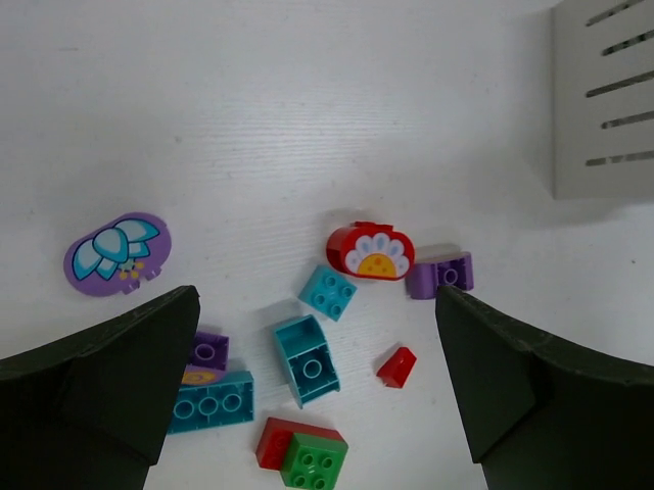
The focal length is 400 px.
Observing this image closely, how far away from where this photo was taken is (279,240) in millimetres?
306

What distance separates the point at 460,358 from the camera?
125mm

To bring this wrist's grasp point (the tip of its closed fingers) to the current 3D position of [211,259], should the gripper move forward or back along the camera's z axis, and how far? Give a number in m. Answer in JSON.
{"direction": "forward", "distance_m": 0.140}

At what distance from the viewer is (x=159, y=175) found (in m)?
0.274

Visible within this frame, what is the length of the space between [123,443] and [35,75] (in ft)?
0.825

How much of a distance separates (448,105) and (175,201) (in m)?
0.243

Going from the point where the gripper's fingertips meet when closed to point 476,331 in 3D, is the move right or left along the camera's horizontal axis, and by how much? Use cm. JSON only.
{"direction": "right", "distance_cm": 4.6}

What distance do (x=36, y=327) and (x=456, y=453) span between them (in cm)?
36.7

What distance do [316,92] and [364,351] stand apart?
21.4 centimetres

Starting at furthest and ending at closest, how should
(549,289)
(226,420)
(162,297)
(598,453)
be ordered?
(549,289), (226,420), (162,297), (598,453)

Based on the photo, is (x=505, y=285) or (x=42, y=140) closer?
(x=42, y=140)

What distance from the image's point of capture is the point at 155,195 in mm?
273

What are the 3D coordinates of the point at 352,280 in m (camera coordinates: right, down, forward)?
(0.018, 0.024, 0.330)

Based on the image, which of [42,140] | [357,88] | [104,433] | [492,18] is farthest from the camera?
[492,18]

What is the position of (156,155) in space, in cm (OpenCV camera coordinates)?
(-11.8, -6.5, 27.2)

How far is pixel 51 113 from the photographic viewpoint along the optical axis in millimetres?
249

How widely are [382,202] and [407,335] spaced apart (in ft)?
0.390

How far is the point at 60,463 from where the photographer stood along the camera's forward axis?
0.077m

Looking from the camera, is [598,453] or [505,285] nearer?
[598,453]

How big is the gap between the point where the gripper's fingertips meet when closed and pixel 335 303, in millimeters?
156

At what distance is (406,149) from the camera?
33.9 centimetres

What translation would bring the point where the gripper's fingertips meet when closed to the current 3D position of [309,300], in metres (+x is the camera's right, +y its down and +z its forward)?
(-0.010, 0.021, 0.149)

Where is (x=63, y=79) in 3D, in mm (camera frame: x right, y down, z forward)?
(-168, -109, 250)

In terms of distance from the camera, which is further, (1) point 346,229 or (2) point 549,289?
(2) point 549,289

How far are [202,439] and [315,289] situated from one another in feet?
0.461

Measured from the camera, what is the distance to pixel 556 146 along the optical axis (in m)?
0.394

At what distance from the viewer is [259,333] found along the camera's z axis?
306mm
